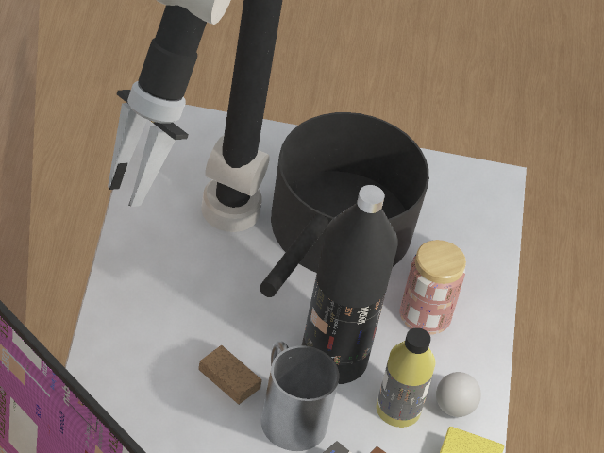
The image puts the box near (229, 375) at a depth of 2.50 m.
Going straight from the mug near (303, 381) to the box near (229, 375) covers 0.09 m.
From the lens, the mug near (303, 381) is about 2.49 m away.
Straight-line distance, the spot at (39, 77) to the pot near (335, 181): 1.25 m.
Seen from the camera, the jar near (433, 286) lies at a depth of 2.54 m.
